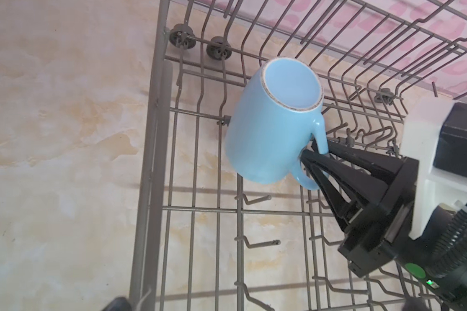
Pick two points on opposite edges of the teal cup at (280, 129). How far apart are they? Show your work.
Real size ~ 11.6 cm
Opposite edges: (267, 183), (297, 60)
Size in the image = sqrt((297 - 267)**2 + (183 - 60)**2) = 127 px
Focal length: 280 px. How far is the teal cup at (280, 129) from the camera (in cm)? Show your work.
Depth = focal length * real size / size in the image = 280 * 11.6 / 127 = 25.6 cm
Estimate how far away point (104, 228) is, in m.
0.296
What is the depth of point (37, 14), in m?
0.327
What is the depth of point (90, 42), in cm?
34.5
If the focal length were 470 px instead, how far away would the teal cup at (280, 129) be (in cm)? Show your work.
Depth = focal length * real size / size in the image = 470 * 11.6 / 127 = 42.9 cm
